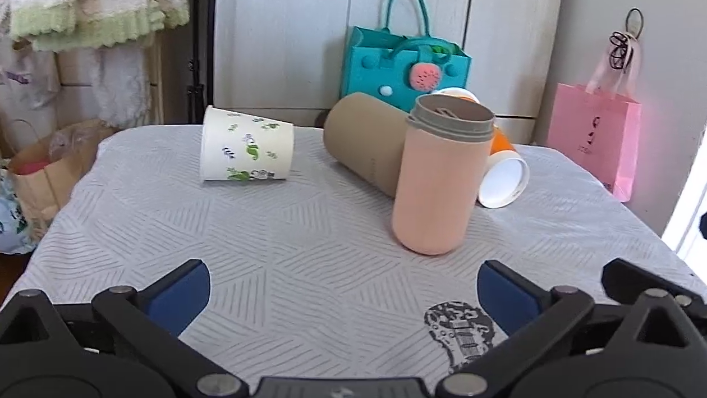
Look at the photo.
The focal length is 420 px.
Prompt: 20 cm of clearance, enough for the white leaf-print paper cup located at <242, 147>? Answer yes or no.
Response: yes

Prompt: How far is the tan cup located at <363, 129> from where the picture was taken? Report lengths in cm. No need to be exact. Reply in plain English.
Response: The tan cup located at <363, 129> sits about 38 cm away.

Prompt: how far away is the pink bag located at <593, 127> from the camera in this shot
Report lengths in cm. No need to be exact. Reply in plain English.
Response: Close to 95 cm.

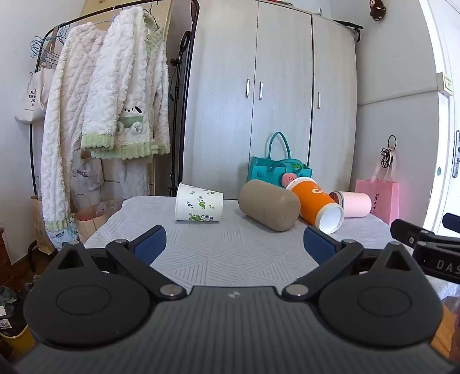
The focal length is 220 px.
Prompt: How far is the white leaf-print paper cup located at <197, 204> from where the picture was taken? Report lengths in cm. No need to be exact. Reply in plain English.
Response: The white leaf-print paper cup located at <197, 204> sits about 35 cm away.

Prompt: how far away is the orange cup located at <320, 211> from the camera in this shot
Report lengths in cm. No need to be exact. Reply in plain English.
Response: Close to 36 cm.

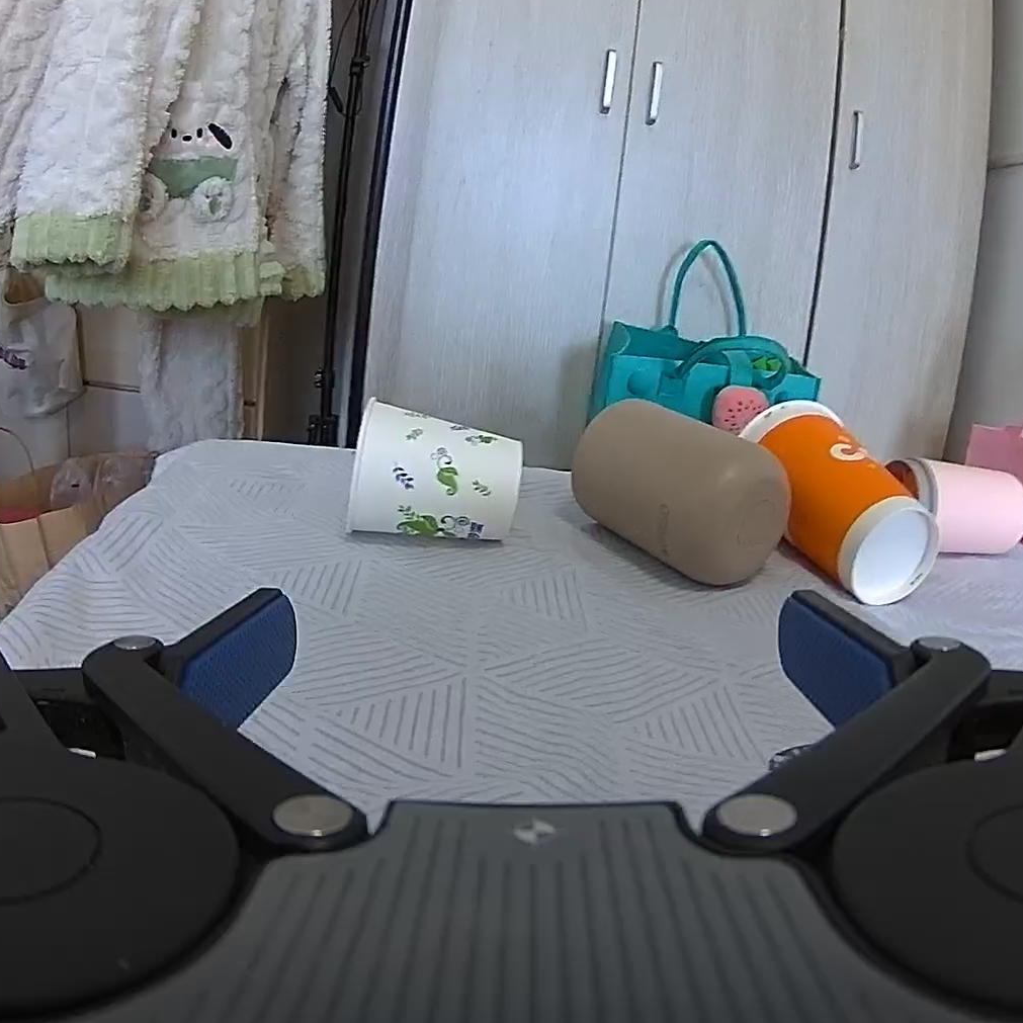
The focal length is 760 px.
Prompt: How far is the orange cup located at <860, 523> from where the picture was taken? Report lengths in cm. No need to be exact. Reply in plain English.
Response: The orange cup located at <860, 523> sits about 36 cm away.

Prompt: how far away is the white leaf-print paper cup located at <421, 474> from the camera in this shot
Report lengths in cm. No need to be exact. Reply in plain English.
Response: Close to 35 cm.

